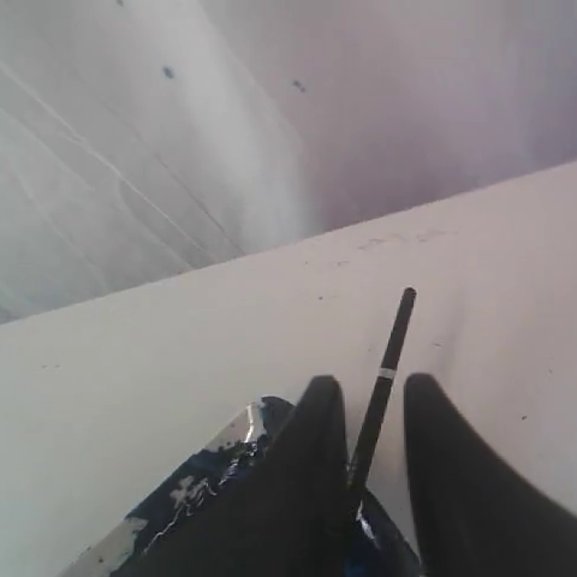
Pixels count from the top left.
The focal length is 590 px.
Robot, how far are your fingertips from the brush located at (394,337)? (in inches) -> 9.5 inches
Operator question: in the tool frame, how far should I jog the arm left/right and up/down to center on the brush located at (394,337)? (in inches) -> right: 0.9 inches, down: 3.7 inches
